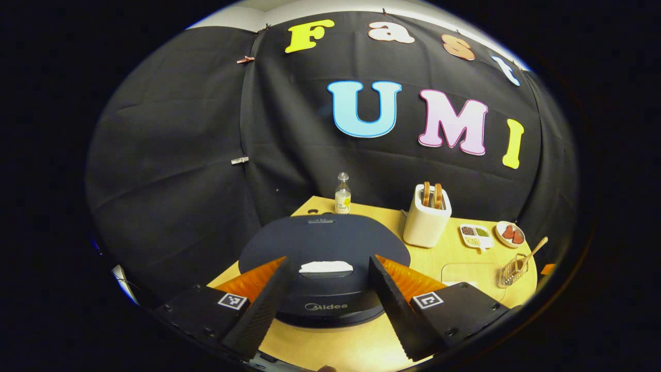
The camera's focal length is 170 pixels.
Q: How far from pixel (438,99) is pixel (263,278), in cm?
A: I get 81.2 centimetres.
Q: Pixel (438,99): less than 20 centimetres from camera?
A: no
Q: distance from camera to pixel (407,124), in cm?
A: I'd estimate 58.6 centimetres.
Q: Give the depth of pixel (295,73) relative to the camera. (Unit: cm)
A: About 63.5 centimetres.
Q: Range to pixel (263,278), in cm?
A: I'd estimate 10.3 centimetres.
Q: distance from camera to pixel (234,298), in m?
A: Pixel (234,298) sits about 0.063 metres away.
